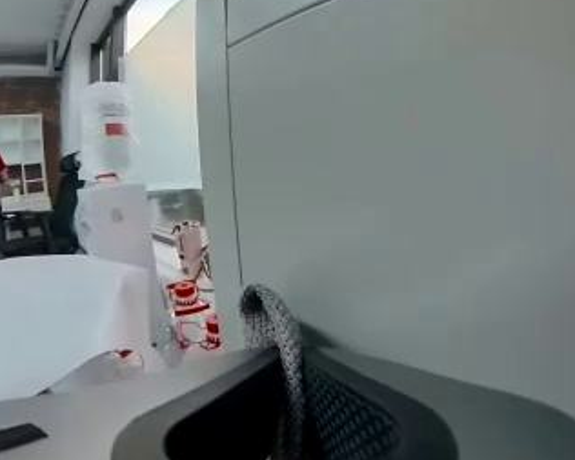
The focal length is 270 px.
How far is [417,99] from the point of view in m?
0.07

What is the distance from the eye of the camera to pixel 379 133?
0.264 ft

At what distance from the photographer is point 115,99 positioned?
1063mm

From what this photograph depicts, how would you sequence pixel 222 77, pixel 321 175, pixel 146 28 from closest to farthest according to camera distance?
pixel 321 175
pixel 222 77
pixel 146 28

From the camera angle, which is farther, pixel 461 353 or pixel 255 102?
pixel 255 102

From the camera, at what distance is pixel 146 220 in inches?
48.10

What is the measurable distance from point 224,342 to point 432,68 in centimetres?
18.2

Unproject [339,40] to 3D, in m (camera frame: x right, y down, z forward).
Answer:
(0.017, -0.065, 0.081)

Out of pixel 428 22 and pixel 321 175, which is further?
pixel 321 175

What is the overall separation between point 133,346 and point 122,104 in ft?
3.97

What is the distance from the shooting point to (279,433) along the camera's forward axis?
0.10m

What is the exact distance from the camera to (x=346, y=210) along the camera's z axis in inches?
3.73

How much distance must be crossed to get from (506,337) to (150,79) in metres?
2.34

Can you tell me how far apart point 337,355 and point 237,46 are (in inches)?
5.60

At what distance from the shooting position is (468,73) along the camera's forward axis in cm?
5.9

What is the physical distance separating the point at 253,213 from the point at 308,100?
2.24 inches

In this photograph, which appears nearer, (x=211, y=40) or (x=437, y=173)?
(x=437, y=173)

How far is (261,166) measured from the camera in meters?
0.12

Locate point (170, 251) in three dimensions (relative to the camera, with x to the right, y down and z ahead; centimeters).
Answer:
(-74.1, 14.3, 167.6)

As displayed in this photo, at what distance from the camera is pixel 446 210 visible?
0.07 m

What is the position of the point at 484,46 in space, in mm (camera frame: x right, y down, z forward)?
(52, -48, 54)

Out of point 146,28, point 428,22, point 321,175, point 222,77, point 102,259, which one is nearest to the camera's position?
point 428,22

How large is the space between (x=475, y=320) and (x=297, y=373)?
0.07 m
